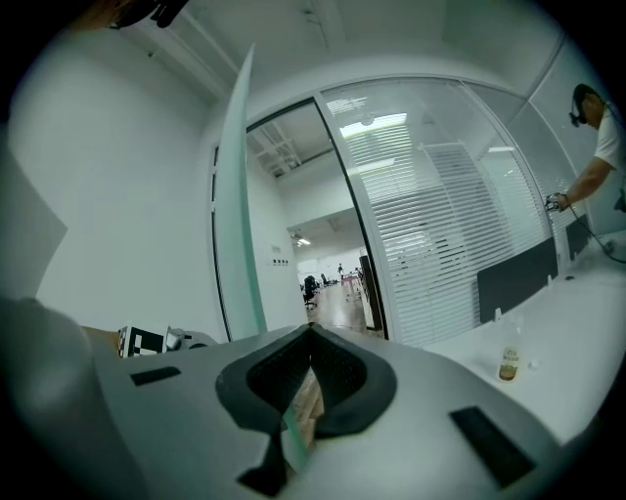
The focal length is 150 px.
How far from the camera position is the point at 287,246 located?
8.641ft

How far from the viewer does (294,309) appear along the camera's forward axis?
228.2 cm

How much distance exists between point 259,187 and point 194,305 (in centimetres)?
187.2

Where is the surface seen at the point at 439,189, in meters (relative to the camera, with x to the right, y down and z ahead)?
(0.594, -0.290, 0.538)

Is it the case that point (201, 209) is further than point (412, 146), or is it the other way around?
point (201, 209)

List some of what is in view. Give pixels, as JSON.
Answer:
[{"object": "lit corridor", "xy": [333, 284]}]

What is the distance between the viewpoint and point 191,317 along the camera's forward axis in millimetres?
809

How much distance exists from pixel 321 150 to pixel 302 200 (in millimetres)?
1063

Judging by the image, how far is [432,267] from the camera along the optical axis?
534 mm

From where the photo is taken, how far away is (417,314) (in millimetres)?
532

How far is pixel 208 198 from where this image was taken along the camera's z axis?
909mm

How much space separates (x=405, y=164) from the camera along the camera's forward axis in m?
0.587

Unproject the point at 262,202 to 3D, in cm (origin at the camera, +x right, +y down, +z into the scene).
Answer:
(-76.1, -74.3, 211.1)

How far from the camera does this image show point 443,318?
19.40 inches

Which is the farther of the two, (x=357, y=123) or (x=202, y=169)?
(x=202, y=169)

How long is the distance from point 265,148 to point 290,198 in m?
1.010

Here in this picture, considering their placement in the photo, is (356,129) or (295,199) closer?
(356,129)

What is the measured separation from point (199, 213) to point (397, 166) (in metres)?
1.303
